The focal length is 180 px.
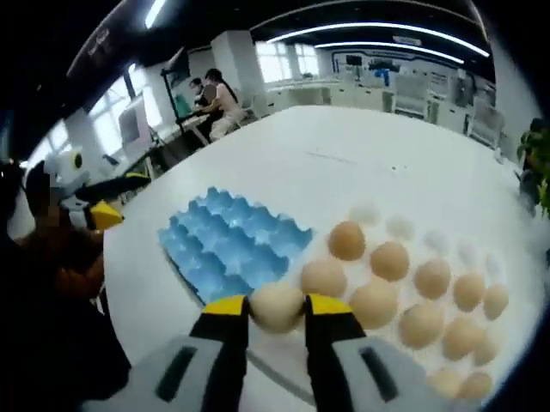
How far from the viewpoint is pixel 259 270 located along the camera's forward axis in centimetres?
19.1

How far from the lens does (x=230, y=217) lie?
10.35 inches

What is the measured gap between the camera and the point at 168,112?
3.10 meters

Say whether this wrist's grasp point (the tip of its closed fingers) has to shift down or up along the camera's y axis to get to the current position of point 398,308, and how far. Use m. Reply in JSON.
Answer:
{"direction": "down", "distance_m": 0.027}

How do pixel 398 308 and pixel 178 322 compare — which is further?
pixel 178 322

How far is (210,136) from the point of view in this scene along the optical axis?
190.4 centimetres

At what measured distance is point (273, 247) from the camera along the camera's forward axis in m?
0.21

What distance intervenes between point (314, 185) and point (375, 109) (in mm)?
2305

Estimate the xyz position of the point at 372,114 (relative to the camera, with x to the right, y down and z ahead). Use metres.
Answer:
(0.445, -0.458, 0.666)

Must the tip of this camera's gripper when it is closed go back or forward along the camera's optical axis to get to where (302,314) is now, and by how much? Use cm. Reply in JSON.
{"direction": "back", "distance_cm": 2.3}

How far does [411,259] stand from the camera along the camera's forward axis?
140mm

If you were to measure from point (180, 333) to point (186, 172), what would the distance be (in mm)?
488

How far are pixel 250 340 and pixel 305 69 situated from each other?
6639 millimetres

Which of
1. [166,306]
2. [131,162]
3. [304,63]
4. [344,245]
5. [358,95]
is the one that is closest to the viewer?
[344,245]

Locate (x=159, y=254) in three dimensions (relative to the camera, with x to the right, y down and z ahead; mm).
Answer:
(-213, 76, 270)

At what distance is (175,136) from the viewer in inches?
65.36

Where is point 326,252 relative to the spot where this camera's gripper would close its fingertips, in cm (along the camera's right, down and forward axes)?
(4.0, -1.4, 5.0)

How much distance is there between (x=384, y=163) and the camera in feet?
1.10

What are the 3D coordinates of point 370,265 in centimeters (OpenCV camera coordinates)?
(9.1, 5.2, 15.3)

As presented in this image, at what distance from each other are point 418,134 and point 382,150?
0.879ft

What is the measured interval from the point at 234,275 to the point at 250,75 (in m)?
4.50

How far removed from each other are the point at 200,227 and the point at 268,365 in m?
0.22

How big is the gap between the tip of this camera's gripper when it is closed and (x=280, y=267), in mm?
58

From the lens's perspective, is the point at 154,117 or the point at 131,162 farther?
the point at 154,117

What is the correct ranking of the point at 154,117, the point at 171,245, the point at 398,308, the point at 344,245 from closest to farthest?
the point at 398,308
the point at 344,245
the point at 171,245
the point at 154,117

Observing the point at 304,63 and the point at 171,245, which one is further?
the point at 304,63

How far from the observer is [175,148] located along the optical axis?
176.5cm
